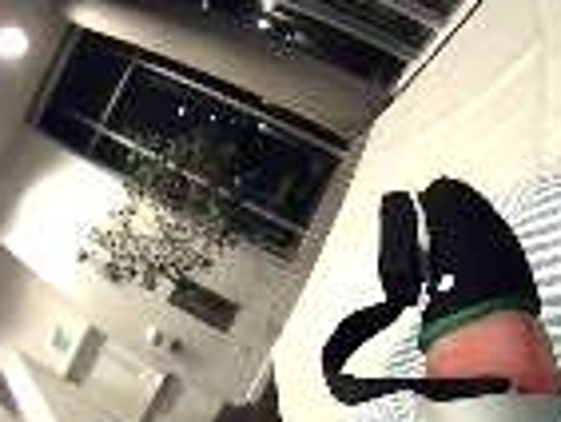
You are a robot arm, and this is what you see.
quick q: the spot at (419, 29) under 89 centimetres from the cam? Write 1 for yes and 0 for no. 0
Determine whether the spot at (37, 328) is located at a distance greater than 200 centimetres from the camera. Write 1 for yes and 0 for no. 1
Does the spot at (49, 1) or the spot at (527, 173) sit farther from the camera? The spot at (49, 1)
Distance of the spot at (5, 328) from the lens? About 279 centimetres
